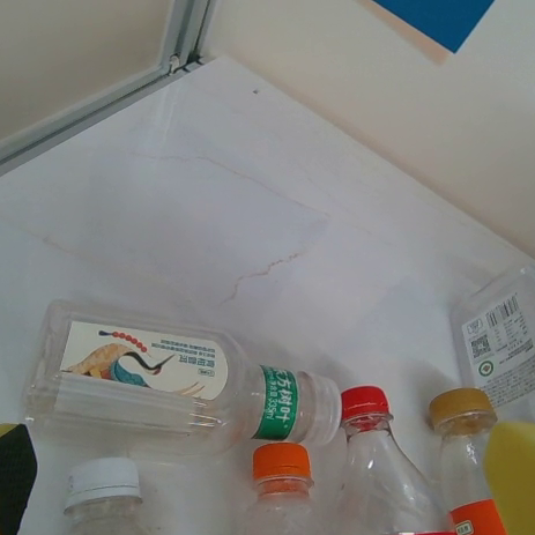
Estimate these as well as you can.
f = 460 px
The lateral and vertical move bringing the gripper in line with the orange-capped bottle located at (281,468) is 0.013 metres to the right and 0.114 metres down.
The left/right gap between the gripper fingers and the white-capped bottle located at (105,485) measures 0.062 metres to the left.
The straight-line distance between the gripper tips and the red-capped bottle located at (371,462) is 0.174 metres.
From the hand camera's perspective, the white-capped bottle located at (105,485) is offset from the gripper centerline by 0.087 metres down.
Moving straight along its axis, the tool tip reaches the level of the gold-capped bottle located at (461,428) after 0.156 metres.
Relative to the fingertips, the closer of the bird-label bottle located at (157,376) and the squashed barcode bottle located at (527,347) is the bird-label bottle.
To be level with the white-capped bottle located at (105,485), the gripper must still advance 0.061 metres.
